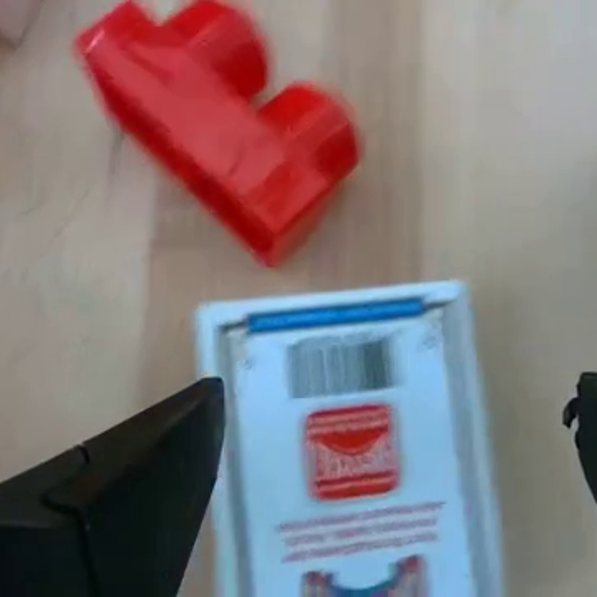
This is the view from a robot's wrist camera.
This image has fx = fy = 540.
Right now, the red block at (226, 125) is 2.7 inches from the gripper tips.
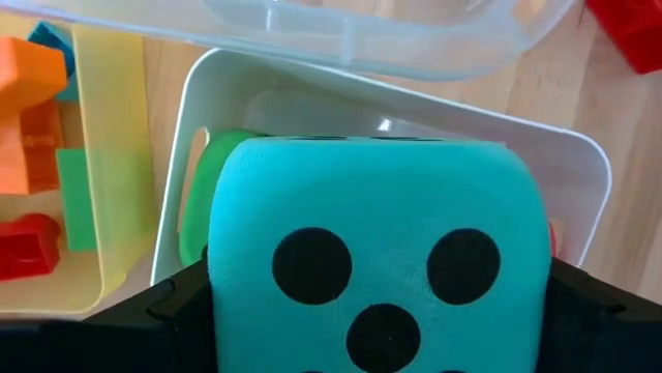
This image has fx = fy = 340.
Right now, the teal die at (375, 259) is 1.6 inches from the gripper tips.
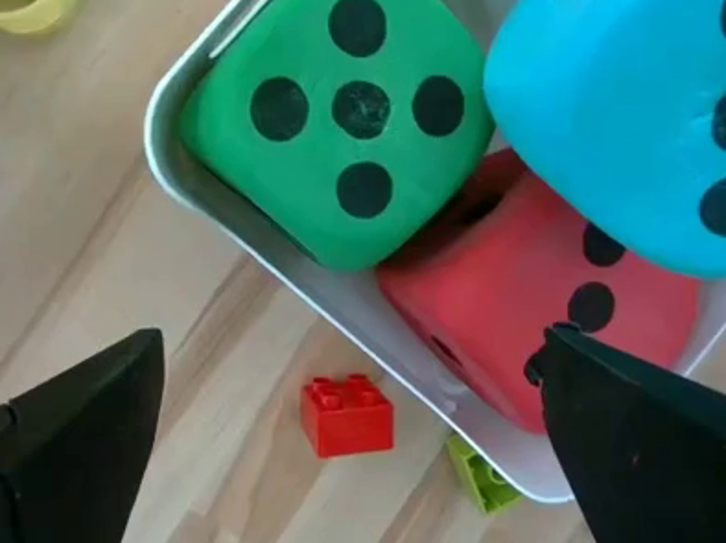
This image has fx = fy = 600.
Right now, the green die at (343, 107) is 3.3 inches from the gripper tips.
